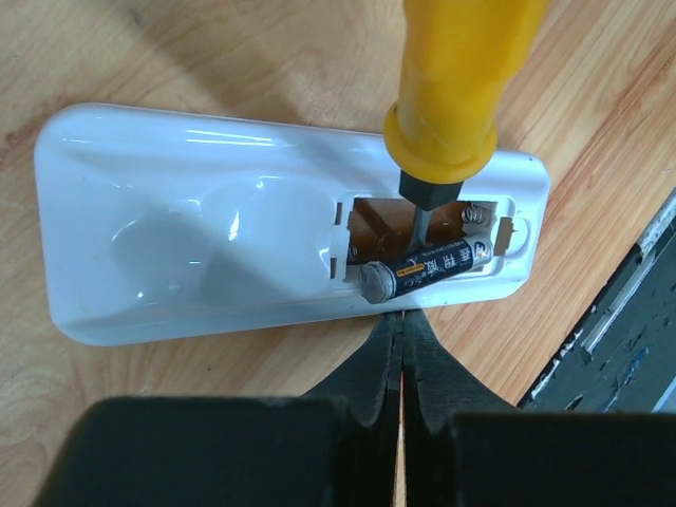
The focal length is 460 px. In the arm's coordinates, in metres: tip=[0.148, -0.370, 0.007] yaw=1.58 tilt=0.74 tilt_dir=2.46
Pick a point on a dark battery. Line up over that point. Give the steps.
Dark battery: at (408, 274)
Spot straight below the gripper: (396, 307)
Error right in the picture ≈ -0.013 m (as if seen from straight overhead; perspective puts the point's pixel right of the landing spot)
Error up in the picture ≈ 0.024 m
Picture right, in the arm's axes = (cos(yaw), sin(yaw)) = (cos(1.58), sin(1.58)) = (-0.009, 1.000)
Picture up, in the arm's axes = (-sin(yaw), cos(yaw)) = (-1.000, -0.009)
Move = error right × picture right + error up × picture up = -0.013 × (-0.009, 1.000) + 0.024 × (-1.000, -0.009) = (-0.024, -0.013) m
New position = tip + move = (0.148, -0.370) + (-0.024, -0.013) = (0.124, -0.383) m
Length of the move = √((-0.024)² + (-0.013)²) = 0.027 m
Lined up before the move (within 0.02 m)? 0.027 ≥ 0.02, so no
